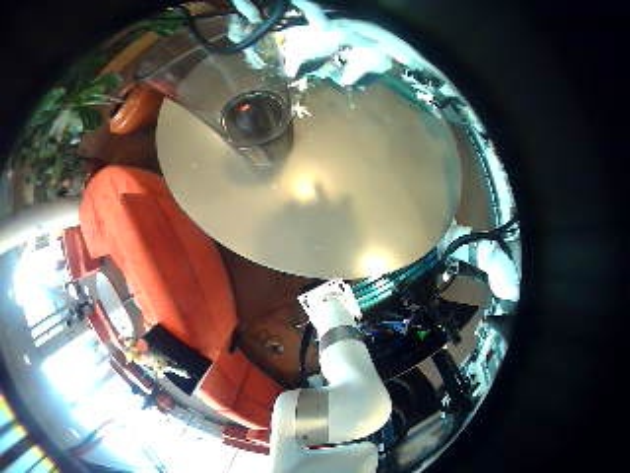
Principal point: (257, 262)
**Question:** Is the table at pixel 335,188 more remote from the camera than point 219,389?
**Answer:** no

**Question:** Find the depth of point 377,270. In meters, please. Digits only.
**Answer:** 0.258

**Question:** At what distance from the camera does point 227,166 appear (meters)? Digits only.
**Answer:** 0.278

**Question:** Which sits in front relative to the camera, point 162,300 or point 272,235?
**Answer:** point 272,235

